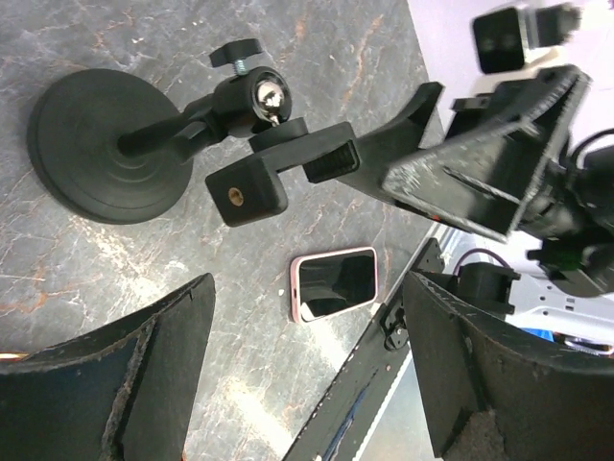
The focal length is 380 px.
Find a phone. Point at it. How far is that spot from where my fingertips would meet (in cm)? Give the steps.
Where the fingertips would meet: at (308, 278), depth ≈ 14.9 cm
Phone: at (336, 282), depth ≈ 45.2 cm
Ahead = object depth - fingertip depth = 45.2 - 14.9 = 30.3 cm
Right of the fingertips ≈ 3.0 cm
Down from the fingertips ≈ 4.3 cm
Distance = sqrt(ahead^2 + right^2 + down^2) = sqrt(30.3^2 + 3.0^2 + 4.3^2) = 30.8 cm
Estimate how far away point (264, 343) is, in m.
0.39
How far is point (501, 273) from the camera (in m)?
0.50
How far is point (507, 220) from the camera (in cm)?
20.3
